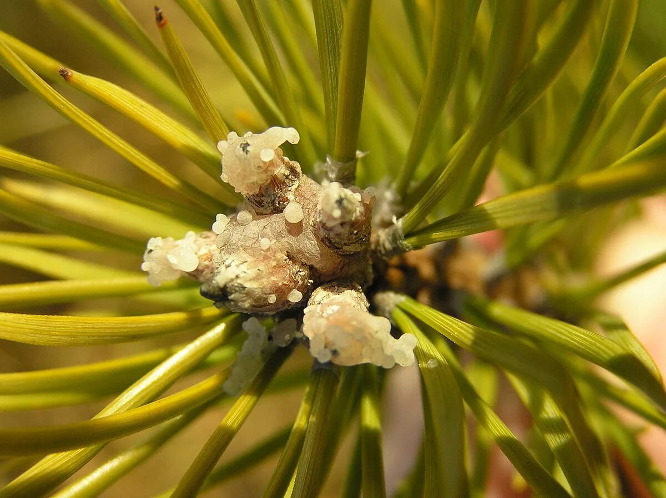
<question>If you measured straight from the resin-coated bud near (352, 329) to the yellow-green pine needle near (154, 123) with a ruler, what would you get?
1) 9.3 centimeters 2) 1.1 centimeters 3) 2.2 centimeters 4) 4.5 centimeters</question>
<answer>3</answer>
<question>Along the viewing direction, how far away is the yellow-green pine needle near (154, 123)?
1) 5.1 centimeters 2) 3.3 centimeters</question>
<answer>1</answer>
